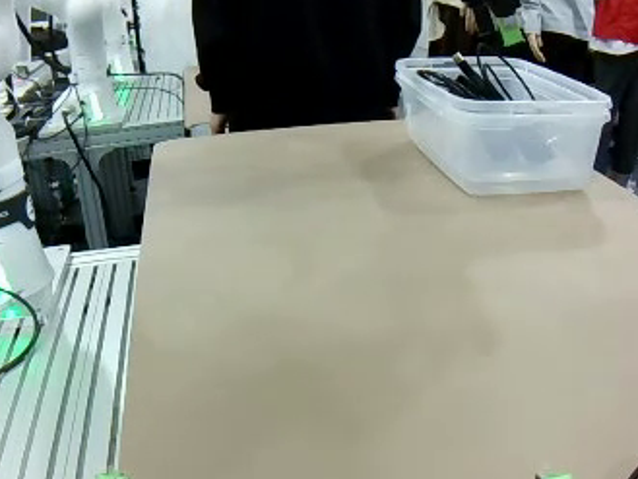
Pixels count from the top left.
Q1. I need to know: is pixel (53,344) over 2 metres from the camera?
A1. Nope

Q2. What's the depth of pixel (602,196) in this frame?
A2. 0.812 metres

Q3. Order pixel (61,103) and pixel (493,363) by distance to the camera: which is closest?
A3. Pixel (493,363)

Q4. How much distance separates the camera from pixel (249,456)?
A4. 0.412 metres

